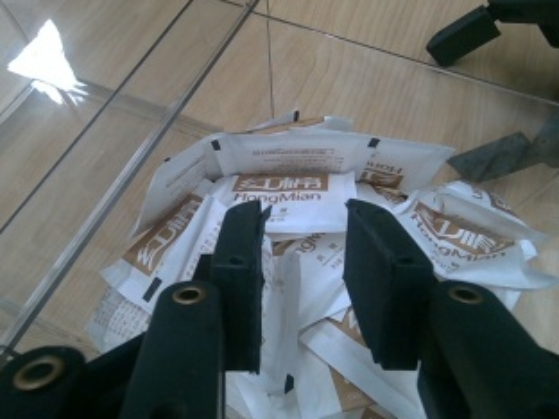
Estimate the camera's range to point (301, 185). Estimated at 17.5 centimeters.
Compute the depth of the sachets at (307, 188) in camera coordinates. I'd say 17.2 centimeters.
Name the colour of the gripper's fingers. Black.
What's the depth of point (269, 70) in this frame? It's 17.3 centimeters away.
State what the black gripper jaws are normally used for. Grasping and holding objects.
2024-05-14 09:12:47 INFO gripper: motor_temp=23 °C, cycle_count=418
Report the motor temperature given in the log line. The motor temperature is 23 °C.
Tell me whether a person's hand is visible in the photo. No, there isn't one.
